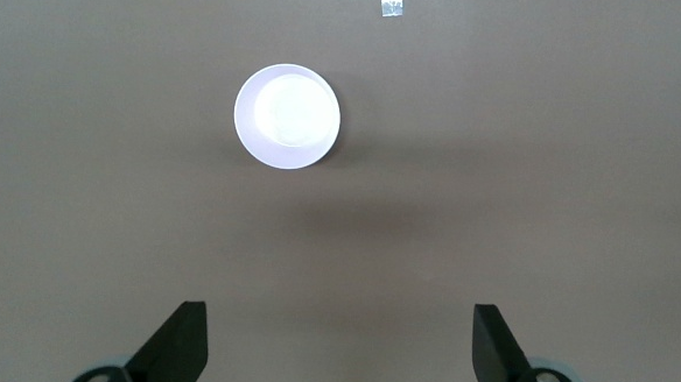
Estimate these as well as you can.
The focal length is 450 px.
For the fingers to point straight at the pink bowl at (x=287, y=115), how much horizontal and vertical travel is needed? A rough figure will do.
Left: 4 inches, then up: 2 inches

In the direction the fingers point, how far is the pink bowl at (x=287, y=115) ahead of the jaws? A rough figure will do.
Approximately 15 inches

